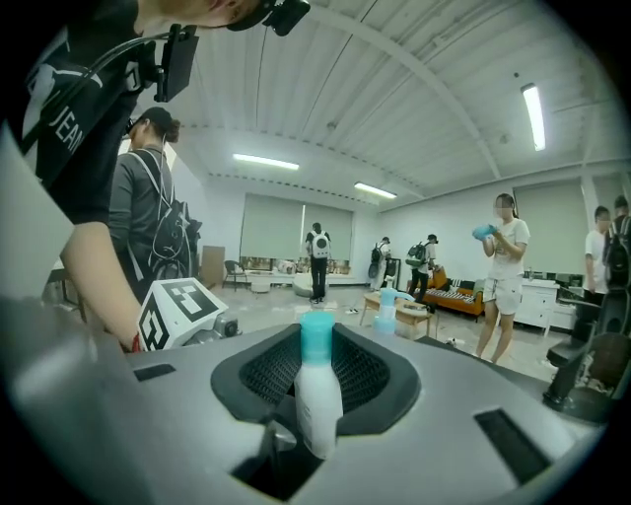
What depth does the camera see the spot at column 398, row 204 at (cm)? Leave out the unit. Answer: 400.6
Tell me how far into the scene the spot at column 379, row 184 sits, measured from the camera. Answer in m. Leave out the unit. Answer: 3.341
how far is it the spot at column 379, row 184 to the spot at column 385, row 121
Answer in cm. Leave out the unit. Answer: 190.4
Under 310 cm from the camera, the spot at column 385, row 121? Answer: yep
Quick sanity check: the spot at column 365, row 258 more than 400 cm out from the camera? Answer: yep
